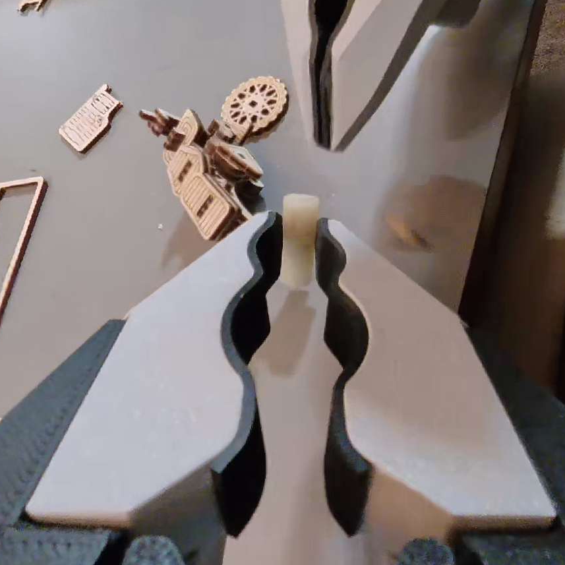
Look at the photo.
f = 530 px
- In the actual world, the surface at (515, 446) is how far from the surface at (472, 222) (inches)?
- They're about 5 inches apart.
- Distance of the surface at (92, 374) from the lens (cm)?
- Estimated at 8 centimeters.
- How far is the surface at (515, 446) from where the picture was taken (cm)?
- 7 centimeters, roughly.
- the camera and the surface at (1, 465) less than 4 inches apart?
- Yep.
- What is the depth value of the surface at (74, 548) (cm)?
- Looks like 6 centimeters.
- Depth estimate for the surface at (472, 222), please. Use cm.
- 18 centimeters or so.
